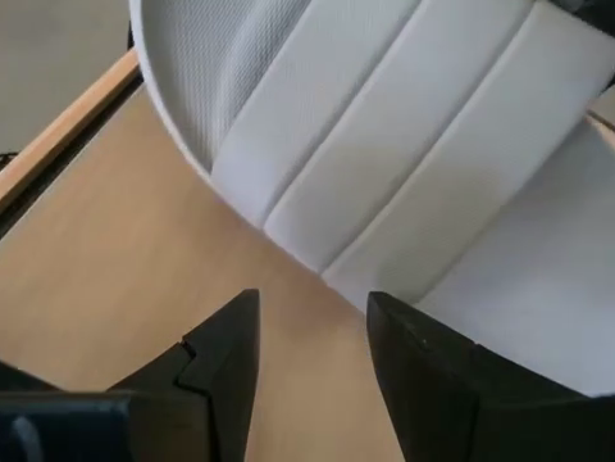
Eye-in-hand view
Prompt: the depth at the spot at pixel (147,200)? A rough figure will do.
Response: 15 cm

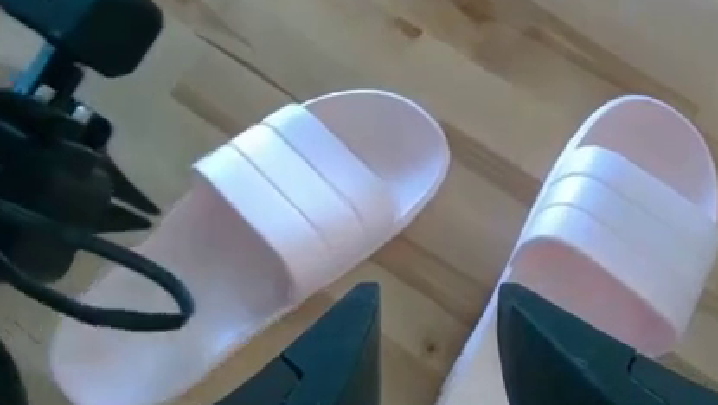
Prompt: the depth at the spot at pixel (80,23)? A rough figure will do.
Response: 24 cm

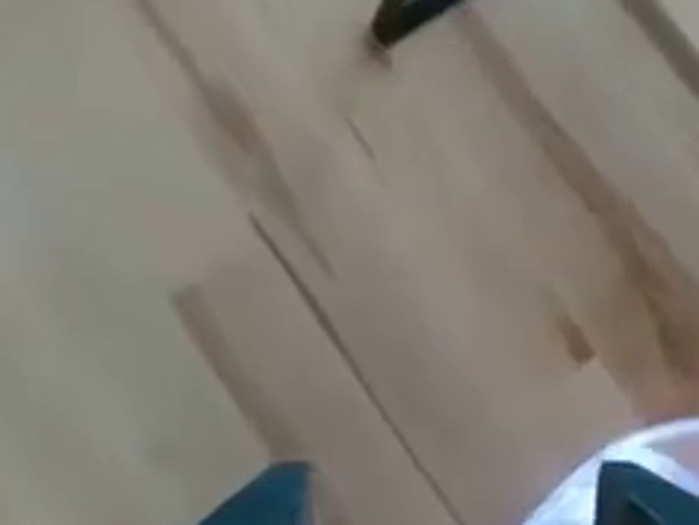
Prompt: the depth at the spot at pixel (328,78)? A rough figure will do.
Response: 40 cm

